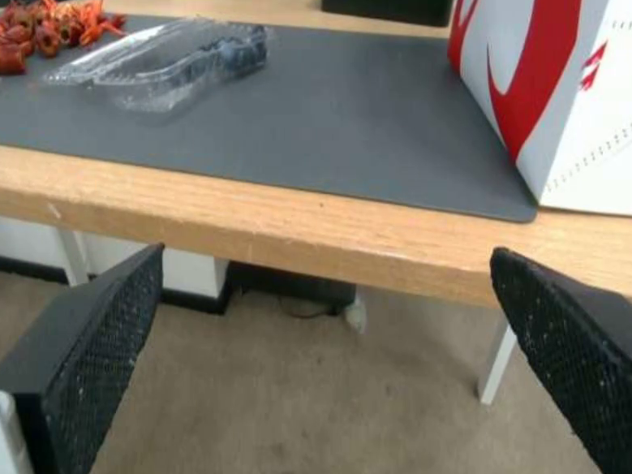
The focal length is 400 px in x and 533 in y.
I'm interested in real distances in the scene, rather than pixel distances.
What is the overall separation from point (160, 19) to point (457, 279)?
61.1cm

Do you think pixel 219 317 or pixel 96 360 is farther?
pixel 219 317

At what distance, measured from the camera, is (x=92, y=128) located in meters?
0.358

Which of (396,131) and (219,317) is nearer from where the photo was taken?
(396,131)

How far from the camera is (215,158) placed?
33.0cm

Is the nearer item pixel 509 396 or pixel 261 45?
pixel 261 45

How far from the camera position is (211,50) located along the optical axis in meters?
0.438

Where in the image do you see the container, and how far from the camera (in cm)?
(161, 62), 42.7 cm

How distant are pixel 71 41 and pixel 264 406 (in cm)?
80.0

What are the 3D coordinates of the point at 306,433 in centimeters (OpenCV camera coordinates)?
(-2.7, 38.7, 102.6)

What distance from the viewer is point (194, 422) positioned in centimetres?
102.5

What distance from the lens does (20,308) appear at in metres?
1.282

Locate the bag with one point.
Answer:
(584, 67)

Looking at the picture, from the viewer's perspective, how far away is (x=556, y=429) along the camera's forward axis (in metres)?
1.086

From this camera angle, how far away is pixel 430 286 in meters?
0.259

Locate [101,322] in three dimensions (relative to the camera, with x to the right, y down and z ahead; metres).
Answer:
(-0.046, 0.014, 0.081)

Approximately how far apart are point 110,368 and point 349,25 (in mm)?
669

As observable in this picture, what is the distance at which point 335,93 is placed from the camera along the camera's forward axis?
1.456 feet

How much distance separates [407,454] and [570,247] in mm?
847
